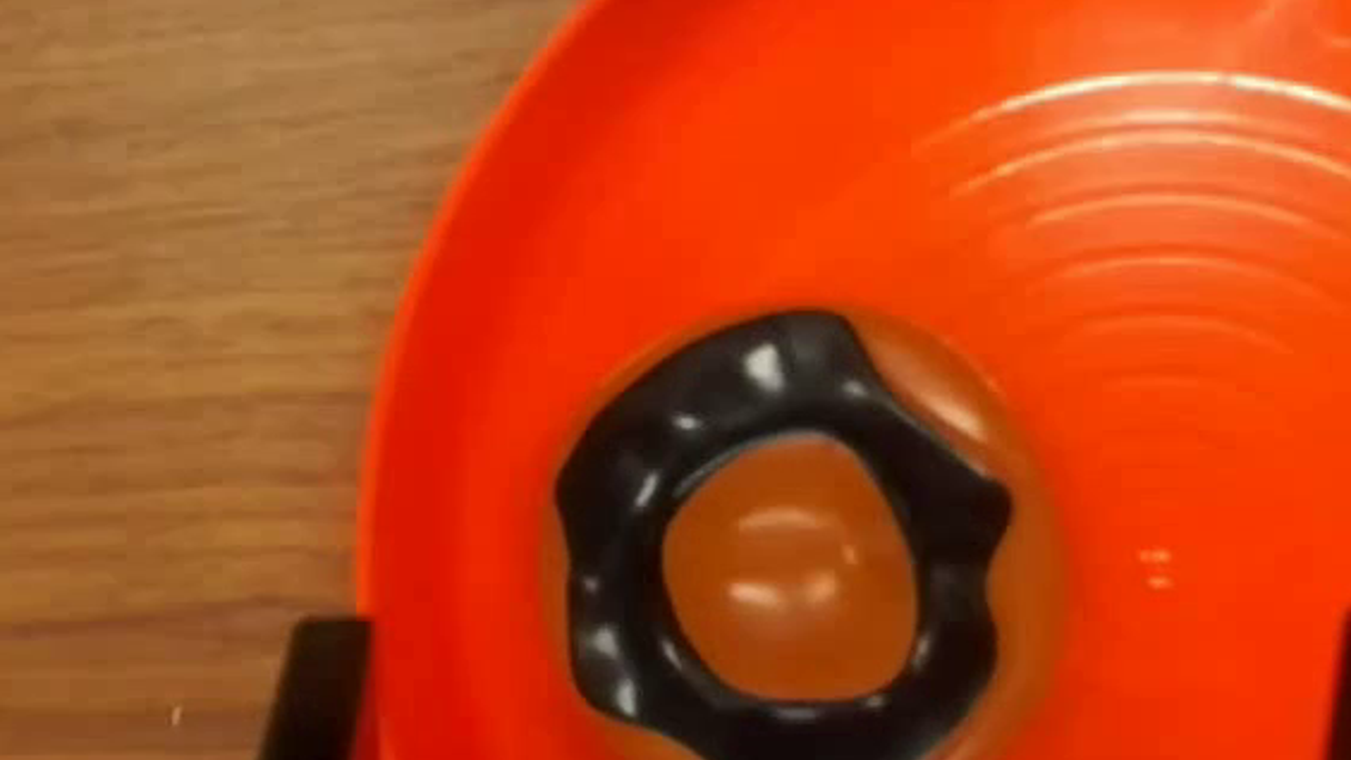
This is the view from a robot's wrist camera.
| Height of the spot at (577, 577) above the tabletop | 0.8 in |
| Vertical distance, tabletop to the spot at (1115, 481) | 0.0 in |
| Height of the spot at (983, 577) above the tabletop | 0.7 in |
